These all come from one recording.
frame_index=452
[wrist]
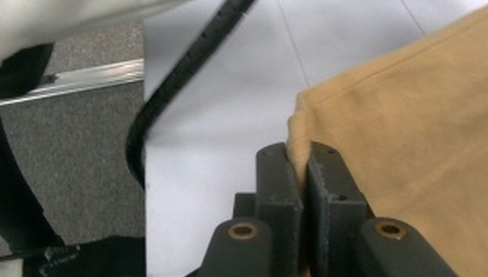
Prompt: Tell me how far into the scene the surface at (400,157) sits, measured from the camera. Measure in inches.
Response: ~7.0 inches

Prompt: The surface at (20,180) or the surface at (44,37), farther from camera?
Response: the surface at (20,180)

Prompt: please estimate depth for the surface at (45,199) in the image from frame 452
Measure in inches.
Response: ~36.8 inches

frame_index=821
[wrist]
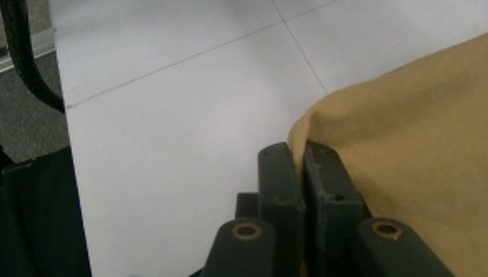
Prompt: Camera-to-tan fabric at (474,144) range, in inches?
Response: ~4.1 inches

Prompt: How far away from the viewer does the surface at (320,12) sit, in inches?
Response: ~6.6 inches

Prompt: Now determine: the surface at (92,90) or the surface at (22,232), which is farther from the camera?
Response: the surface at (22,232)

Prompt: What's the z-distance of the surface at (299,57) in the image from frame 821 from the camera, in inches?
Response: ~6.2 inches

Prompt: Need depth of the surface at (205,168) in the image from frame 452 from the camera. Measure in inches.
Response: ~8.1 inches

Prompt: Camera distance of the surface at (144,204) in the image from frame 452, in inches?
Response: ~35.8 inches

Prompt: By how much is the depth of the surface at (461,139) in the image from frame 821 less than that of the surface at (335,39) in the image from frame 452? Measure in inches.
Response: 5.9 inches

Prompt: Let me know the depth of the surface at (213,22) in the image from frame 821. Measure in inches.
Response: ~6.9 inches

